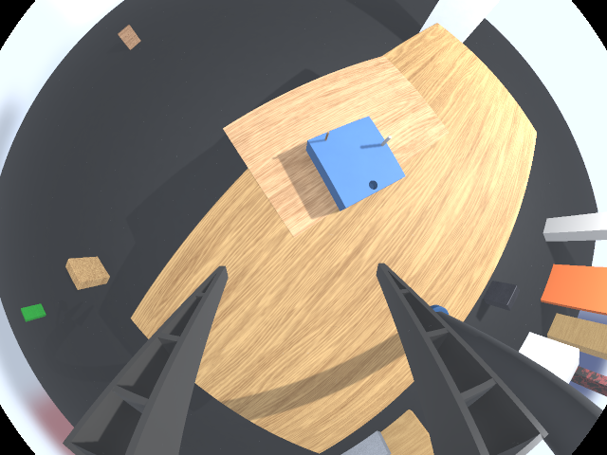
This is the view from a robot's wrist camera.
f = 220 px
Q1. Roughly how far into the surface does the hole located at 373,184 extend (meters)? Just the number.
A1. 0.021

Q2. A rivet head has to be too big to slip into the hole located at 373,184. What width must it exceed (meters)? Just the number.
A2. 0.018

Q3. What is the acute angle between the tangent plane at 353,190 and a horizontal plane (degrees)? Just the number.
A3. 0

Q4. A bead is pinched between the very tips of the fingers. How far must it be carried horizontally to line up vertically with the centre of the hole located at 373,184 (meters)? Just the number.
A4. 0.191

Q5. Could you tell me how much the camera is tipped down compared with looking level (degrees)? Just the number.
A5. 86

